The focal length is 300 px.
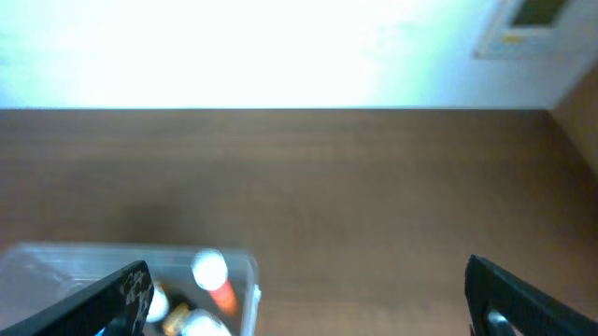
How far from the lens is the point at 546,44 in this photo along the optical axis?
56.0 centimetres

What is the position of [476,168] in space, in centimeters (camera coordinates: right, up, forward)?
(34.5, -0.3, 57.8)

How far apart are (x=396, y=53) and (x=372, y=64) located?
0.161 ft

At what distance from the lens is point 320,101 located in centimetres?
67.5

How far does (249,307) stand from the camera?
35.2cm

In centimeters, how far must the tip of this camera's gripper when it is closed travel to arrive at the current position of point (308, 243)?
39.9

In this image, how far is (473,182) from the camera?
55.7cm

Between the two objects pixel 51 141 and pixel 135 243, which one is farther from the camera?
pixel 51 141

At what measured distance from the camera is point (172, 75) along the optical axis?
2.031ft

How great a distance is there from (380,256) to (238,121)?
0.397 meters

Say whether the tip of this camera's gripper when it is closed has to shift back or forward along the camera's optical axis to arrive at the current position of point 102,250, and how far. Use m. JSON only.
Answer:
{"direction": "forward", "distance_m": 0.280}

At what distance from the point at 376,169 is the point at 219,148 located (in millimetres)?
312

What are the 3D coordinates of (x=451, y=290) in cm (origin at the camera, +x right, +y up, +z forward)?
(22.5, -18.0, 43.6)

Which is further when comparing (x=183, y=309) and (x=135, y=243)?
(x=135, y=243)

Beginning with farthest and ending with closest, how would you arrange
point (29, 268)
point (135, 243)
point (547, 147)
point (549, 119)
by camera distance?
point (549, 119) > point (547, 147) > point (135, 243) > point (29, 268)

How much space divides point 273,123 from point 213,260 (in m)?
0.388

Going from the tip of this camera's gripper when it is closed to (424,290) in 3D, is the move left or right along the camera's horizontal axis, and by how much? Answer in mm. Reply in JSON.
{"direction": "right", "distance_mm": 186}

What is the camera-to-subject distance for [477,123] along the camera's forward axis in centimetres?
65.5

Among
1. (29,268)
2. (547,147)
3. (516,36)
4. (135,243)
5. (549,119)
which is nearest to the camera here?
(29,268)

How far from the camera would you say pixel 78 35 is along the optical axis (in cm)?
55.2

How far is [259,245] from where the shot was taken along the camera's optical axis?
48.2 cm

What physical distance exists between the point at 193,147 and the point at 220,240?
0.714 feet

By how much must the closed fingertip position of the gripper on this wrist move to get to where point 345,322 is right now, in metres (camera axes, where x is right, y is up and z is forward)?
(0.067, -0.178, 0.317)

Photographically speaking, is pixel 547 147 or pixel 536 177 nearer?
pixel 536 177

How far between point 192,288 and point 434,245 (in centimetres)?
37.7

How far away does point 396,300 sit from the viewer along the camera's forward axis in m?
0.429

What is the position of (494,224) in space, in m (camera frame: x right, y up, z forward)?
(0.332, -0.096, 0.504)
